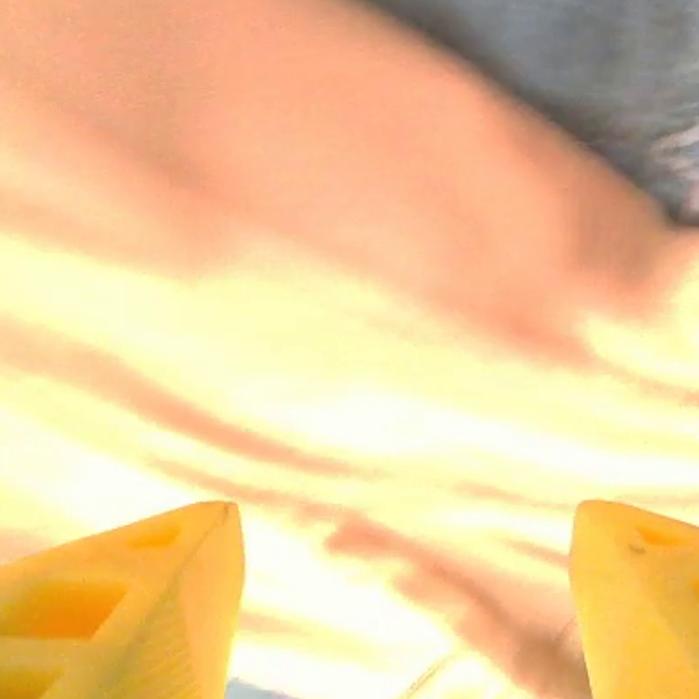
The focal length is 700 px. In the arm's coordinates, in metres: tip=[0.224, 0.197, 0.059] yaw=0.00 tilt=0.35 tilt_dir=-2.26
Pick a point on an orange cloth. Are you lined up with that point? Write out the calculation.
Orange cloth: pixel (178, 230)
Where the gripper would land: (458, 316)
Error right in the image ~ -0.050 m
Error up in the image ~ 0.012 m
Image right, in the arm's axes = (cos(yaw), sin(yaw)) = (cos(0.00), sin(0.00)) = (1.000, 0.000)
Image up, in the arm's axes = (-sin(yaw), cos(yaw)) = (0.000, 1.000)
Move = error right * image right + error up * image up = -0.050 * (1.000, 0.000) + 0.012 * (0.000, 1.000) = (-0.050, 0.012) m
Target = tip + move = (0.224, 0.197) + (-0.050, 0.012) = (0.174, 0.209) m
Length of the move = sqrt((-0.050)**2 + 0.012**2) = 0.051 m
Lined up (within 0.02 m)? 0.051 >= 0.02, so no
